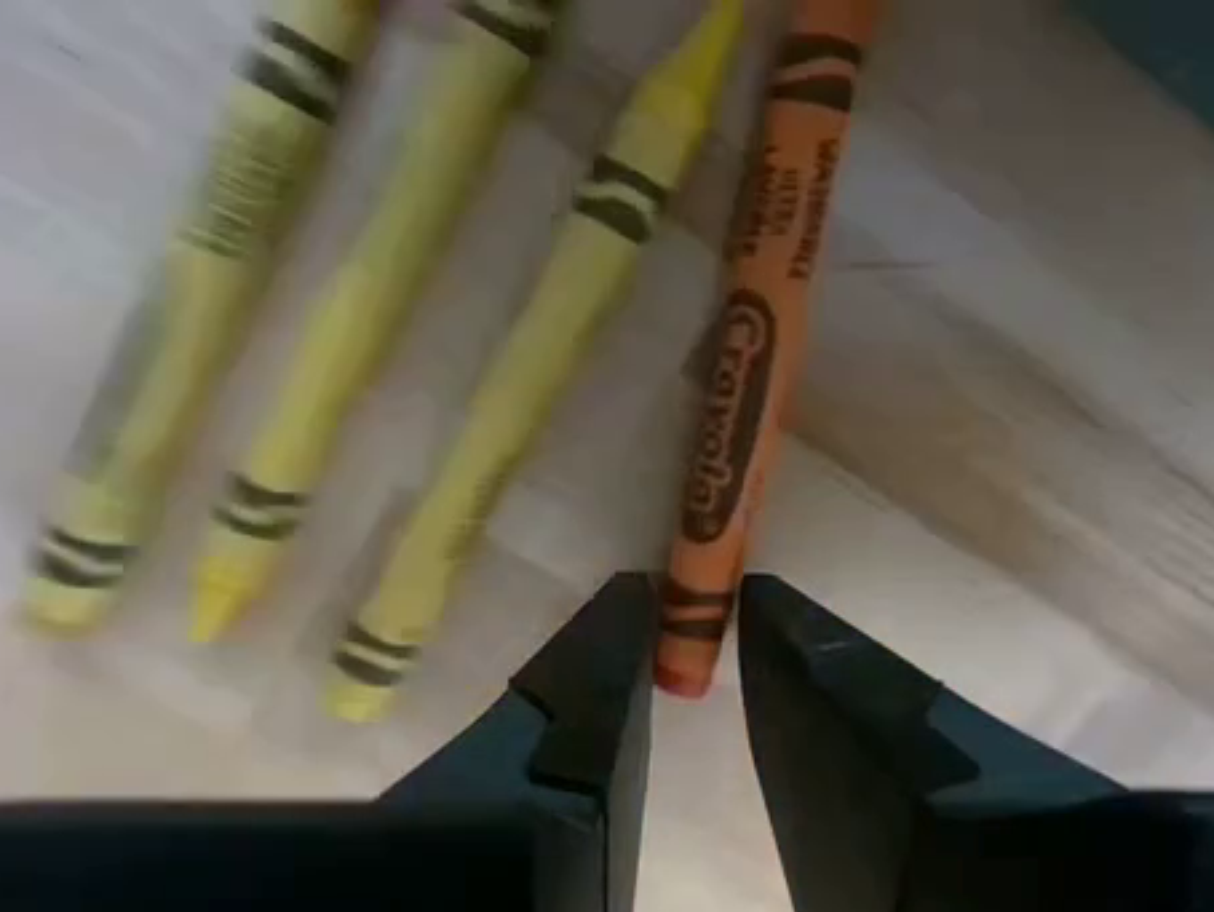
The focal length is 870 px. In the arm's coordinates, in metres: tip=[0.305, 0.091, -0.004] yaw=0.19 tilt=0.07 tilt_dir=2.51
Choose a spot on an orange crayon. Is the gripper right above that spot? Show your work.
Orange crayon: at (736, 399)
Spot straight below the gripper: (713, 623)
Error right in the picture ≈ 0.002 m
Error up in the picture ≈ 0.028 m
Picture right, in the arm's axes = (cos(yaw), sin(yaw)) = (cos(0.19), sin(0.19)) = (0.982, 0.189)
Picture up, in the arm's axes = (-sin(yaw), cos(yaw)) = (-0.189, 0.982)
Move = error right × picture right + error up × picture up = 0.002 × (0.982, 0.189) + 0.028 × (-0.189, 0.982) = (-0.003, 0.028) m
Target = tip + move = (0.305, 0.091) + (-0.003, 0.028) = (0.302, 0.119) m
Length of the move = √((-0.003)² + 0.028²) = 0.028 m
Lined up (within 0.02 m)? 0.028 ≥ 0.02, so no
